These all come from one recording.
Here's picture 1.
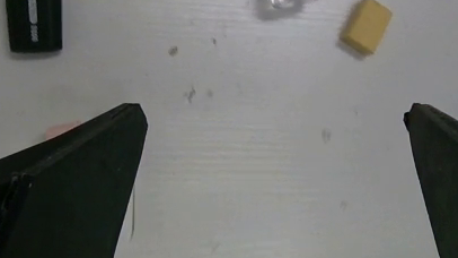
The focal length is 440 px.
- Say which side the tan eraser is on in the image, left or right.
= right
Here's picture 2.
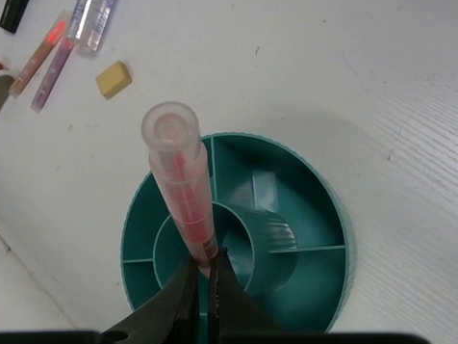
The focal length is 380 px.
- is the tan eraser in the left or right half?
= left
